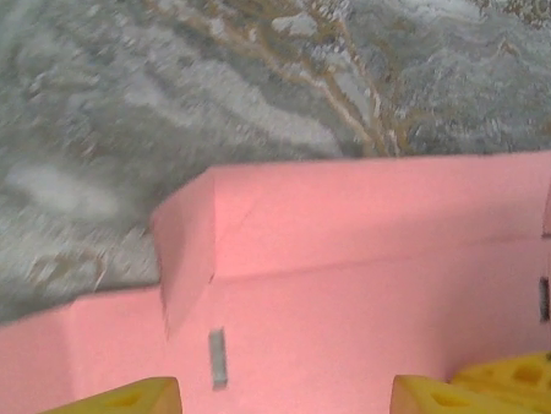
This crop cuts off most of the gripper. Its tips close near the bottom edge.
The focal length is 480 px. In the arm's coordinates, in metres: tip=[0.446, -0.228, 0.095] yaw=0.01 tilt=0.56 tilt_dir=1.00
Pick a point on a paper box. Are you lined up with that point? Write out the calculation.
Paper box: at (369, 298)
Where the gripper would land: (211, 328)
Gap right in the picture ~ 0.060 m
Gap up in the picture ~ 0.008 m
Picture right, in the arm's axes = (cos(yaw), sin(yaw)) = (cos(0.01), sin(0.01)) = (1.000, 0.010)
Picture up, in the arm's axes = (-sin(yaw), cos(yaw)) = (-0.010, 1.000)
Move = gap right * picture right + gap up * picture up = 0.060 * (1.000, 0.010) + 0.008 * (-0.010, 1.000) = (0.060, 0.009) m
Target = tip + move = (0.446, -0.228) + (0.060, 0.009) = (0.506, -0.219) m
Length of the move = sqrt(0.060**2 + 0.009**2) = 0.061 m
Lined up (within 0.02 m)? 0.061 >= 0.02, so no
